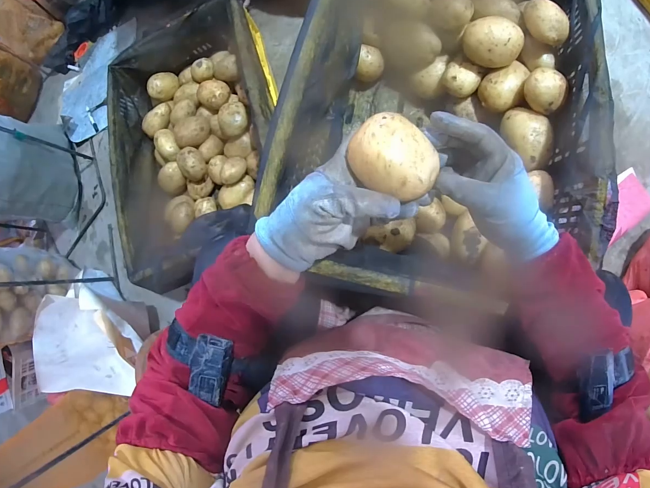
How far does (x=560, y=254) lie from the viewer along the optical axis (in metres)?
0.251

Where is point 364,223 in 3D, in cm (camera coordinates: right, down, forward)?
(3.8, -1.9, 32.1)

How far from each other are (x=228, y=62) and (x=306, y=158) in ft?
1.611

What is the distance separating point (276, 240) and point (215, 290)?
7.5 centimetres

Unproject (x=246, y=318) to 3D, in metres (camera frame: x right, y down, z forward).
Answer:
(-0.075, 0.070, 0.305)

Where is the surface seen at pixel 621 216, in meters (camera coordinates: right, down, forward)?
(0.732, -0.068, 0.588)

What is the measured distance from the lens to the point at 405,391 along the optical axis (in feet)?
0.811

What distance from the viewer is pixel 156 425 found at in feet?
0.715

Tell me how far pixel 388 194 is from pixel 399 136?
51 millimetres

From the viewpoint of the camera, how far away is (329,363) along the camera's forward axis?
267mm

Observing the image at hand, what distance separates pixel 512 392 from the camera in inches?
9.15

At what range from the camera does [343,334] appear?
0.350 metres

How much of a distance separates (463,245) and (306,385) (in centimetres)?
31.6

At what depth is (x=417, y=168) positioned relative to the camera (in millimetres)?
263

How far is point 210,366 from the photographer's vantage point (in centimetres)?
27.2

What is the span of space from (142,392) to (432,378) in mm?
273

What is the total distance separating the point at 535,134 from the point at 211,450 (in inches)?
20.87

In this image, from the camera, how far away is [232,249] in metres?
0.312
